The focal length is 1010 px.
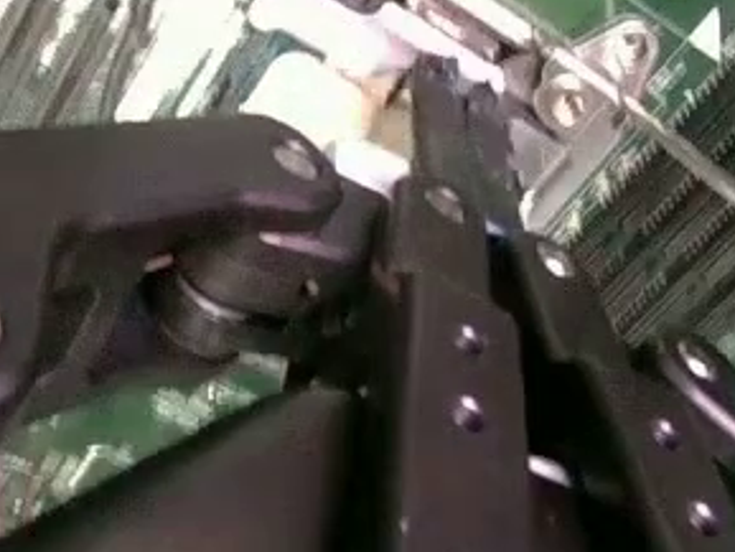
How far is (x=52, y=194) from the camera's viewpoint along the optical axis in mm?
86

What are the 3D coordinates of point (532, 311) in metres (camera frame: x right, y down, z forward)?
(0.018, 0.004, 0.112)

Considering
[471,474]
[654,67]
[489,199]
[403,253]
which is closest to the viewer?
[471,474]

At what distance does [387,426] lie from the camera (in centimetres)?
7.9

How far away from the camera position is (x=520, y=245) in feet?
0.41

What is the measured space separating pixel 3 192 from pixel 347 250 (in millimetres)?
41

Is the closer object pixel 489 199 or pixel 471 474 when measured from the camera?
pixel 471 474

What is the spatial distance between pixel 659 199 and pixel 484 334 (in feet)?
0.32

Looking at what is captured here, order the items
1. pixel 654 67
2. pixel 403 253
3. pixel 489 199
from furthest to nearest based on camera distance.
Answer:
1. pixel 654 67
2. pixel 489 199
3. pixel 403 253

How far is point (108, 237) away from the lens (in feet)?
0.29

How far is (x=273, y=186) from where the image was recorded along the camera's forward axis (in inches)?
4.11

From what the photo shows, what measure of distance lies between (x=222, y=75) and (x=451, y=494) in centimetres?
10.6

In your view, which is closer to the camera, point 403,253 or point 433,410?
point 433,410

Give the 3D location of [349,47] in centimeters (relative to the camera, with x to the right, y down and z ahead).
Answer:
(-0.3, -3.6, 15.8)

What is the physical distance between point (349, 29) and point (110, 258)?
7.7 cm

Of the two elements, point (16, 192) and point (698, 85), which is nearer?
point (16, 192)

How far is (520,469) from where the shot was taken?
80mm

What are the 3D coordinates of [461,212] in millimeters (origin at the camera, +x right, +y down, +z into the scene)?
(11, -8, 120)

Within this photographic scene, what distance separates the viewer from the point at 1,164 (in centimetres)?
8.6

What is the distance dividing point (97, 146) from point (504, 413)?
0.04m

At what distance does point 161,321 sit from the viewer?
4.28 inches

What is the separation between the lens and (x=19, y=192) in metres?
0.08

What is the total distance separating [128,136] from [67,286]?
0.02 meters
